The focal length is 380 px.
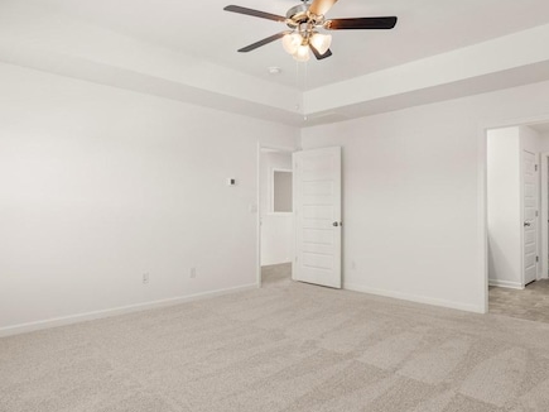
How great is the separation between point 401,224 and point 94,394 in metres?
4.17

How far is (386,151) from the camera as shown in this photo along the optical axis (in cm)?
538

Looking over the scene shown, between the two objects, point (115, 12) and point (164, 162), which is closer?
point (115, 12)

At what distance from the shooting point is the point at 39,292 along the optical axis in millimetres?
3604

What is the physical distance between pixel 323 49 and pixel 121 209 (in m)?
2.77

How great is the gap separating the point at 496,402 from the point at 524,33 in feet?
10.5

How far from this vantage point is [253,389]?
254cm

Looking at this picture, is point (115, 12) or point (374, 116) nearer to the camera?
point (115, 12)

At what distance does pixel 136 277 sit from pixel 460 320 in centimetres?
365

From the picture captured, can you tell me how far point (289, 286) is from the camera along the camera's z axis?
584 cm

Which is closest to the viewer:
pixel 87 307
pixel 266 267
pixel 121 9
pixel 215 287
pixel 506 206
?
pixel 121 9

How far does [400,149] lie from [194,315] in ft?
11.3

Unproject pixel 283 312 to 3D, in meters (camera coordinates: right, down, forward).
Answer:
(0.09, 1.23, 4.37)

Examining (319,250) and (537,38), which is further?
(319,250)

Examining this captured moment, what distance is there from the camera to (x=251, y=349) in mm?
3239

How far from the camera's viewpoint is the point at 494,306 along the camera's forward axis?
192 inches

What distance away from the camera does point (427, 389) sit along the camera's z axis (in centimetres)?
261

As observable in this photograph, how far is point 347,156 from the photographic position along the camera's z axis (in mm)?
5813

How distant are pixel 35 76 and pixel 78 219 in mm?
1475

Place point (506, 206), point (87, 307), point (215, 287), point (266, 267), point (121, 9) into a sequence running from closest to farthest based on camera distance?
point (121, 9)
point (87, 307)
point (215, 287)
point (506, 206)
point (266, 267)

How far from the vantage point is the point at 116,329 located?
3667mm

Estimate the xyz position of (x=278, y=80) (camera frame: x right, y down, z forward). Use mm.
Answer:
(39, -1647, 4913)

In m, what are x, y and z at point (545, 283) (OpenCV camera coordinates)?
(4.32, 1.24, 6.29)
